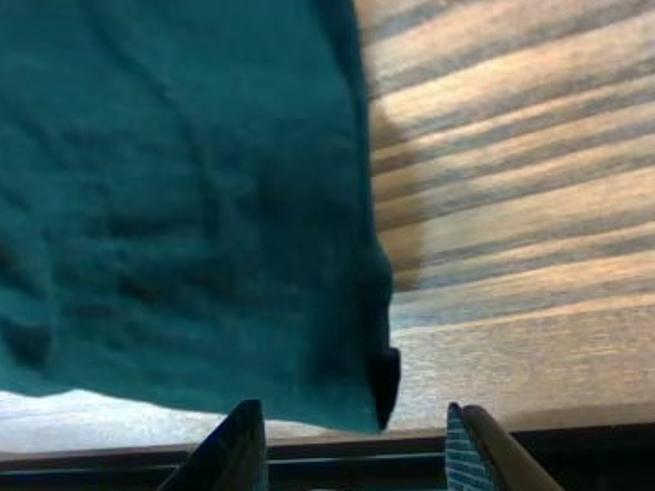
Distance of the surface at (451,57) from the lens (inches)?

About 3.2in from the camera.

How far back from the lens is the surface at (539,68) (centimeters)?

It's about 8.1cm away.

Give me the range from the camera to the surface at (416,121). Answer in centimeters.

Depth: 9.3cm.

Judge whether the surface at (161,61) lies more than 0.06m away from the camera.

yes

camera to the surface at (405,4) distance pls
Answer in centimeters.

It's about 7.6cm away.

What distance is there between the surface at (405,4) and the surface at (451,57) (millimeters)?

11mm

